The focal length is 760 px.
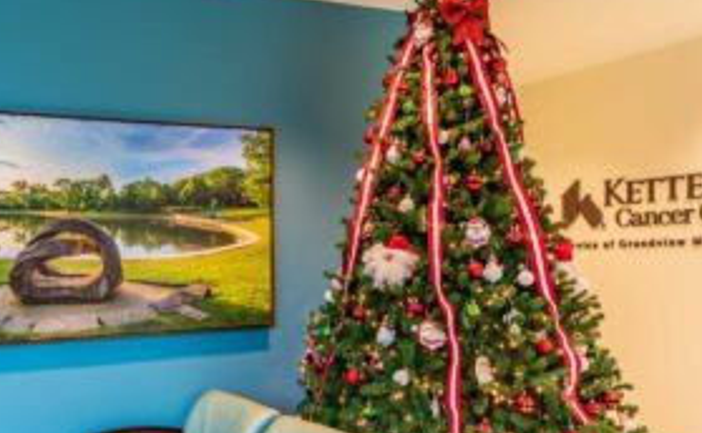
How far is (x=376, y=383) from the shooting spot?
332 centimetres

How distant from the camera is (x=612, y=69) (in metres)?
6.42

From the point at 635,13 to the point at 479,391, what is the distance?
2.99m

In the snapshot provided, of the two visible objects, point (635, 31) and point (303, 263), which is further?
point (635, 31)

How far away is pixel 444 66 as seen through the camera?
364 cm

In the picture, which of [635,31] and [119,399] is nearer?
[119,399]

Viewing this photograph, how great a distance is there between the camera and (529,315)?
3339 mm

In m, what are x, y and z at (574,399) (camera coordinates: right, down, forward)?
(0.88, 0.74, 3.27)

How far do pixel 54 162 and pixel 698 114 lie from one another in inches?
175

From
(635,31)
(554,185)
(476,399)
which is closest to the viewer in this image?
(476,399)

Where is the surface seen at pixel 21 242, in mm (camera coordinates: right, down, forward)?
(-1525, 113, 3341)

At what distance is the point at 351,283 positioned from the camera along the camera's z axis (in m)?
3.65

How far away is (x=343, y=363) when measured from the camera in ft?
11.8

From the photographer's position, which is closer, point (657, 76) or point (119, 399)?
point (119, 399)

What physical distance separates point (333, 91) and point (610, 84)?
109 inches

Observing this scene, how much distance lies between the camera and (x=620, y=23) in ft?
17.8

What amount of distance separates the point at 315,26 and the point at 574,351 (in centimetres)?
228

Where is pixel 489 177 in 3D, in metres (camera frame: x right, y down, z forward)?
(0.57, -0.16, 3.53)

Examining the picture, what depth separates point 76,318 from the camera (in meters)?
3.48

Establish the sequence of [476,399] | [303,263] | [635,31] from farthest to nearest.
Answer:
[635,31]
[303,263]
[476,399]

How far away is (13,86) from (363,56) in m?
2.07

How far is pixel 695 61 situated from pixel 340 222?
9.72ft

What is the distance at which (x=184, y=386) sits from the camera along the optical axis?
389cm
